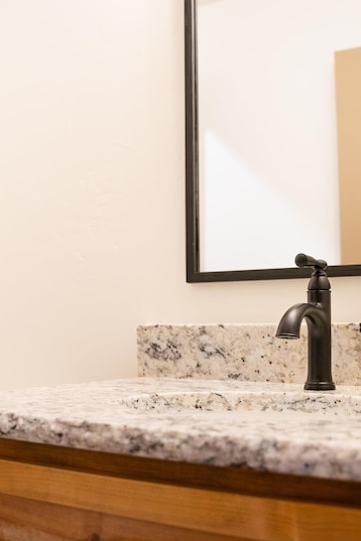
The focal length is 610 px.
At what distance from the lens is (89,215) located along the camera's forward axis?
1.46 metres

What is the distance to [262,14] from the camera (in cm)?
128

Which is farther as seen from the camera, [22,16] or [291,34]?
[22,16]

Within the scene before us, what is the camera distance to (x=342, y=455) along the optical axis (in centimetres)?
50

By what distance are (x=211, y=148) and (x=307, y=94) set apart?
221 mm

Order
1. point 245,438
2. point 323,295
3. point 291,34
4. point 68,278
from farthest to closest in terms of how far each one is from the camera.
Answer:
point 68,278
point 291,34
point 323,295
point 245,438

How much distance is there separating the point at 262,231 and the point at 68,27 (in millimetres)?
751

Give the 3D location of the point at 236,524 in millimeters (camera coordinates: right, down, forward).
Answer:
(53, 240, 567)

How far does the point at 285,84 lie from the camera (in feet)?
4.07

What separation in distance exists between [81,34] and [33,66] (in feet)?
0.52

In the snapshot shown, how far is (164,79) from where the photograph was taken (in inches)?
54.5

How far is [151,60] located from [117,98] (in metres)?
0.12

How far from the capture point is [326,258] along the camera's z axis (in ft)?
3.80

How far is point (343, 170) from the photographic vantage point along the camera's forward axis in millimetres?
1164

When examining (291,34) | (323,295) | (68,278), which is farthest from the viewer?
(68,278)

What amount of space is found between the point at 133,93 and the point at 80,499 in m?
1.00

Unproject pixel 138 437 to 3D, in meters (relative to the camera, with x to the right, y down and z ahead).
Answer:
(-0.04, 0.17, 0.60)

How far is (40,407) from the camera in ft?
2.52

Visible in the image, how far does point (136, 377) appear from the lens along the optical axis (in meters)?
1.31

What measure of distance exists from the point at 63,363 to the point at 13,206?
0.44 meters

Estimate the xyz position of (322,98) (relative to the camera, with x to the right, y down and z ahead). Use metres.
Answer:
(0.27, -0.33, 1.20)

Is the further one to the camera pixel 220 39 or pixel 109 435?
pixel 220 39

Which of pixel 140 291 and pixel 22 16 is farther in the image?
pixel 22 16
